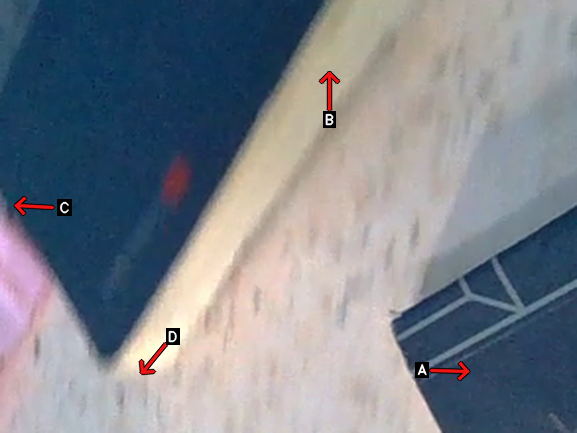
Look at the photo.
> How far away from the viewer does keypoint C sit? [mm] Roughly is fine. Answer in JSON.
{"answer_mm": 161}
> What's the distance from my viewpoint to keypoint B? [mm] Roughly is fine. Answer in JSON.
{"answer_mm": 119}
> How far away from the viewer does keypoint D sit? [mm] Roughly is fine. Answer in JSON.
{"answer_mm": 158}
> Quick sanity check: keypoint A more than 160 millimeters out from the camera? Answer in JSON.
{"answer": false}
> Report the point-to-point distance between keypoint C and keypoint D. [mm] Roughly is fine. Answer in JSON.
{"answer_mm": 44}
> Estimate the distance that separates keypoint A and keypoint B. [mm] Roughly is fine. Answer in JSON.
{"answer_mm": 49}
